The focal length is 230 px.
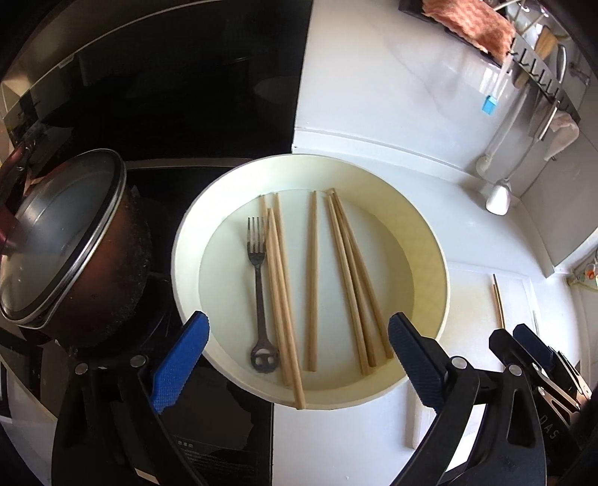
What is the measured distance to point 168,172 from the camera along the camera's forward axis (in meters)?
0.35

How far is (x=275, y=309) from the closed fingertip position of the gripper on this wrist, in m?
0.10

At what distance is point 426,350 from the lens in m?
0.07

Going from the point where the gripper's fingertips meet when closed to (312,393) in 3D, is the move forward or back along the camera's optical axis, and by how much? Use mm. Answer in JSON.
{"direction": "forward", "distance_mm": 44}

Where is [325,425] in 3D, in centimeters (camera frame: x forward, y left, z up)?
(18.8, -2.8, -18.4)

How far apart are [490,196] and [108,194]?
26.36 inches

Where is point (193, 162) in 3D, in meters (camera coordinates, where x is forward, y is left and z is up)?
(0.364, 0.192, 0.160)

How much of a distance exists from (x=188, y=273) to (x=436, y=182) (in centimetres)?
51.8

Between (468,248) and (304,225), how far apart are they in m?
0.31

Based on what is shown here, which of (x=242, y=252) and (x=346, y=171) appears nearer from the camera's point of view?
(x=242, y=252)

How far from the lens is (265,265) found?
255 millimetres

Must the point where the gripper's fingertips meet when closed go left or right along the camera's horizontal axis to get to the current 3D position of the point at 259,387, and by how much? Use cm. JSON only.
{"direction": "left", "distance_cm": 3.0}

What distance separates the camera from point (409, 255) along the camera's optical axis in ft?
0.92

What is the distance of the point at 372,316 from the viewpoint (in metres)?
0.24

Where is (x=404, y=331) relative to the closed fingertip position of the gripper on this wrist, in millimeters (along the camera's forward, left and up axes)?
(-39, -48, -2)

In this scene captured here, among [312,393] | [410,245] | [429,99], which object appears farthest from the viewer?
[429,99]

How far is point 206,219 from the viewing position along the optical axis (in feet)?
0.81

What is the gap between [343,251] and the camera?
270 mm

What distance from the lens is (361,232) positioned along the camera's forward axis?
0.979 ft

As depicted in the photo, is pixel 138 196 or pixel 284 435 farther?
pixel 138 196

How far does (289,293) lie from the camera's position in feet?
0.79

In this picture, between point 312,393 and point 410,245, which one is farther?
point 410,245

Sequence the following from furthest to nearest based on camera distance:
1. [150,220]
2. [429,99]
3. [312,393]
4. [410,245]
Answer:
1. [429,99]
2. [410,245]
3. [150,220]
4. [312,393]

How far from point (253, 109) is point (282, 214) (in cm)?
17.3

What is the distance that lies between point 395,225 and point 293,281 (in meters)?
0.16

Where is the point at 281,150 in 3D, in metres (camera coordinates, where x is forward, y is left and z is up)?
(0.362, 0.029, 0.168)

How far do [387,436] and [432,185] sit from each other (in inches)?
18.63
